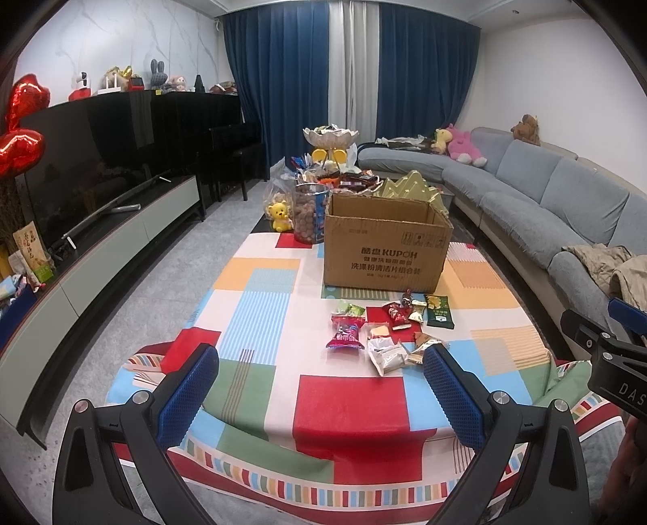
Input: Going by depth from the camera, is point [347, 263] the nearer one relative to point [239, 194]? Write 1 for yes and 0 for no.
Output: 1
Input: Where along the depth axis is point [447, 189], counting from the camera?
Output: 1.84 metres
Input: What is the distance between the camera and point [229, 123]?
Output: 2.32 metres
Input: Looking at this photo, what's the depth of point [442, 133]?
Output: 2.23 metres
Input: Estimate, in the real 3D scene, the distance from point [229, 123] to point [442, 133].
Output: 2.42 metres
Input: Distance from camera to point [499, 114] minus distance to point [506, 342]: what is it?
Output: 1.47 metres
